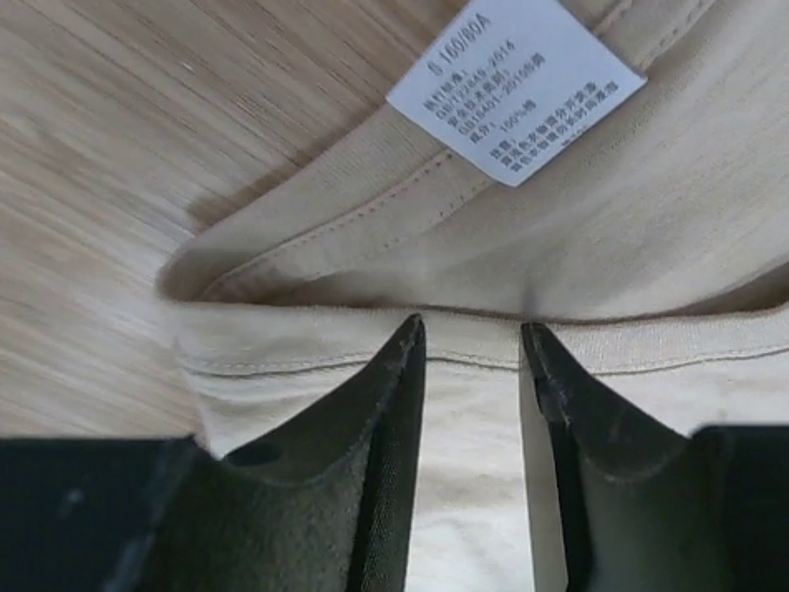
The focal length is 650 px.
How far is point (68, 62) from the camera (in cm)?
10.9
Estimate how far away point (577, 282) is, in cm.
14.8
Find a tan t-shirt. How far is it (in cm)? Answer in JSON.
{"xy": [778, 239], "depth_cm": 14.1}
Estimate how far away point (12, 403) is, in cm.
17.1
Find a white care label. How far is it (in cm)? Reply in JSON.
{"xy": [516, 78], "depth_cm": 11.3}
